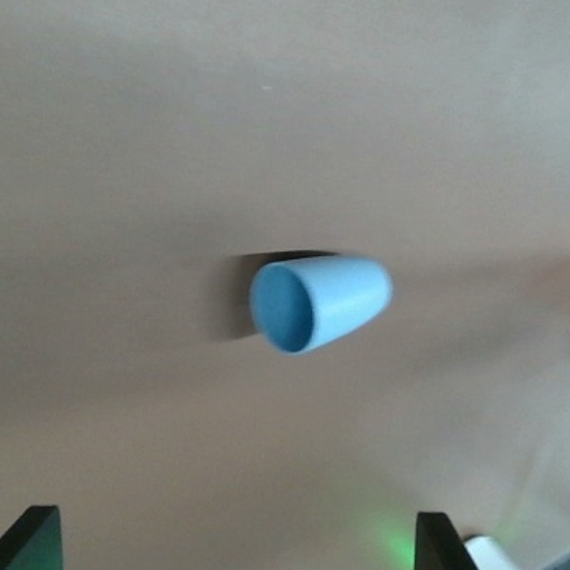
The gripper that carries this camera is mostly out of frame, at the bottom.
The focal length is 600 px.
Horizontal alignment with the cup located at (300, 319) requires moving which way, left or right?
right

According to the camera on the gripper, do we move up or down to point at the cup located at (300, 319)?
up

